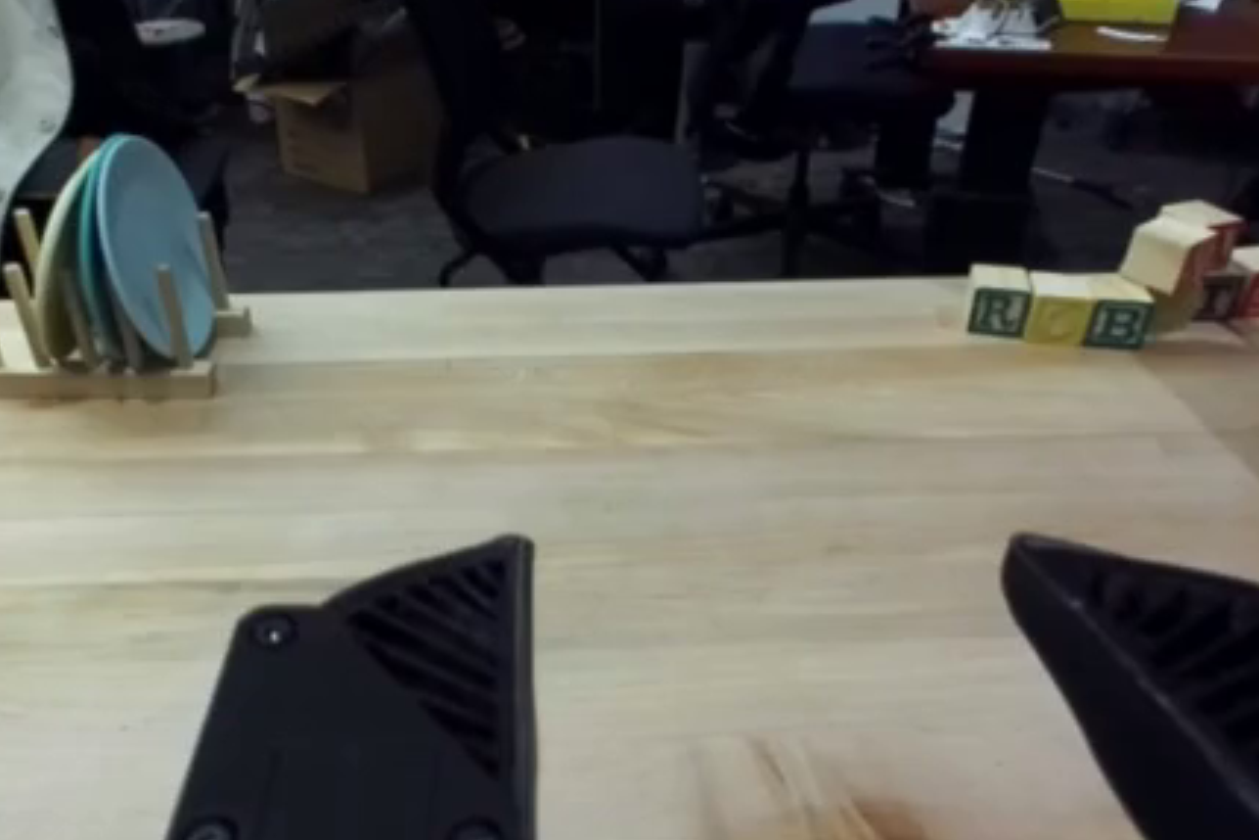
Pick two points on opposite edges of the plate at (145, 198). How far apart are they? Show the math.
Physical size ~ 11.4 cm
Edge pixels: (134, 138), (169, 356)
Apparent size = sqrt((169 - 134)**2 + (356 - 138)**2) = 221 px
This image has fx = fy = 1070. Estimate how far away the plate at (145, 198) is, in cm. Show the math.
Depth = focal length * physical size / apparent size = 1070 * 11.4 / 221 = 55.2 cm
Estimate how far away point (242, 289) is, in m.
2.55
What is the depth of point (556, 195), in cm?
188.4
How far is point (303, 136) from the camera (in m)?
3.10
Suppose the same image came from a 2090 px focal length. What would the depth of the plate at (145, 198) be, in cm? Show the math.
Depth = focal length * physical size / apparent size = 2090 * 11.4 / 221 = 107.8 cm
